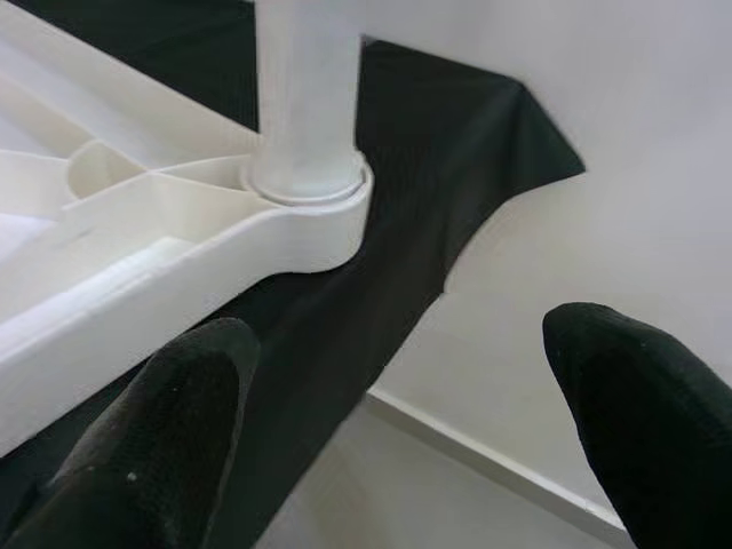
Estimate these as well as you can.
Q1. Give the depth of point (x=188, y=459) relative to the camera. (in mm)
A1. Approx. 67 mm.

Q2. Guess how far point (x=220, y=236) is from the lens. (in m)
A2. Approx. 0.189 m.

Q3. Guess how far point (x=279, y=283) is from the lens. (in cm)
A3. Approx. 21.7 cm.

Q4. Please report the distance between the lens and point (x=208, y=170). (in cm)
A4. Approx. 21.8 cm.

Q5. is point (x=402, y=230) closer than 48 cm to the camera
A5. Yes.

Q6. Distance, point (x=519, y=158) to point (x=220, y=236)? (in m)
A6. Approx. 0.363 m.

